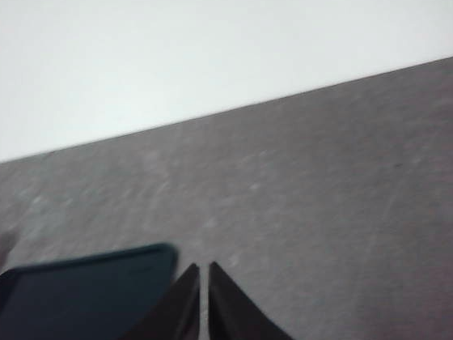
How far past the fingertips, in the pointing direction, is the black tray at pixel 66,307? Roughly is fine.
The black tray at pixel 66,307: 25 centimeters.
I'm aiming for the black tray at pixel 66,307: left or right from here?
Left, I think.
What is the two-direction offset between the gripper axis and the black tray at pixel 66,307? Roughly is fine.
It's 16 centimeters left and 22 centimeters down.
